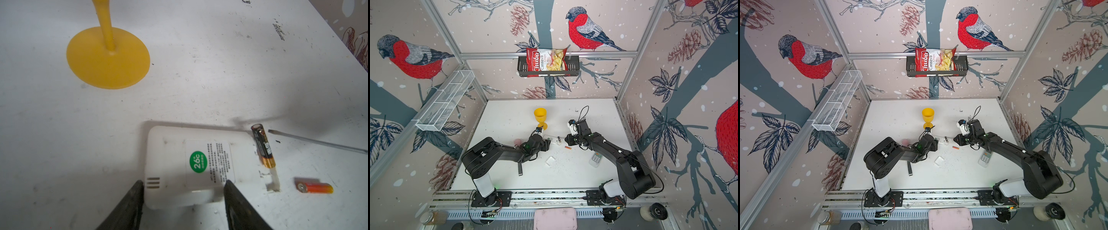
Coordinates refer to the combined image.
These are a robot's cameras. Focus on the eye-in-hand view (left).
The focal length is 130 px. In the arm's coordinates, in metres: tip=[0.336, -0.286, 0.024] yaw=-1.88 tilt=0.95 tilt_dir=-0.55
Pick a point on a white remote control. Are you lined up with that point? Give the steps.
White remote control: at (198, 168)
Where the gripper would land if lowered vertically: (182, 186)
Error right in the image ≈ 0.012 m
Error up in the image ≈ 0.011 m
Image right, in the arm's axes = (cos(yaw), sin(yaw)) = (cos(-1.88), sin(-1.88)) = (-0.304, -0.953)
Image up, in the arm's axes = (-sin(yaw), cos(yaw)) = (0.953, -0.304)
Move = error right × image right + error up × image up = 0.012 × (-0.304, -0.953) + 0.011 × (0.953, -0.304) = (0.007, -0.015) m
Goal = tip + move = (0.336, -0.286) + (0.007, -0.015) = (0.343, -0.301) m
Length of the move = √(0.007² + (-0.015)²) = 0.017 m
Lined up (within 0.02 m)? 0.017 < 0.02, so yes
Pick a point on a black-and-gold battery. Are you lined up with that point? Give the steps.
Black-and-gold battery: at (262, 146)
Where the gripper would land if lowered vertically: (182, 186)
Error right in the image ≈ 0.084 m
Error up in the image ≈ 0.031 m
Image right, in the arm's axes = (cos(yaw), sin(yaw)) = (cos(-1.88), sin(-1.88)) = (-0.304, -0.953)
Image up, in the arm's axes = (-sin(yaw), cos(yaw)) = (0.953, -0.304)
Move = error right × image right + error up × image up = 0.084 × (-0.304, -0.953) + 0.031 × (0.953, -0.304) = (0.004, -0.089) m
Goal = tip + move = (0.336, -0.286) + (0.004, -0.089) = (0.340, -0.375) m
Length of the move = √(0.004² + (-0.089)²) = 0.089 m
Lined up (within 0.02 m)? 0.089 ≥ 0.02, so no
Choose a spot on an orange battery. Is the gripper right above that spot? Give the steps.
Orange battery: at (315, 188)
Where the gripper would land if lowered vertically: (182, 186)
Error right in the image ≈ 0.149 m
Error up in the image ≈ -0.006 m
Image right, in the arm's axes = (cos(yaw), sin(yaw)) = (cos(-1.88), sin(-1.88)) = (-0.304, -0.953)
Image up, in the arm's axes = (-sin(yaw), cos(yaw)) = (0.953, -0.304)
Move = error right × image right + error up × image up = 0.149 × (-0.304, -0.953) + (-0.006) × (0.953, -0.304) = (-0.051, -0.140) m
Goal = tip + move = (0.336, -0.286) + (-0.051, -0.140) = (0.285, -0.426) m
Length of the move = √((-0.051)² + (-0.140)²) = 0.149 m
Lined up (within 0.02 m)? 0.149 ≥ 0.02, so no
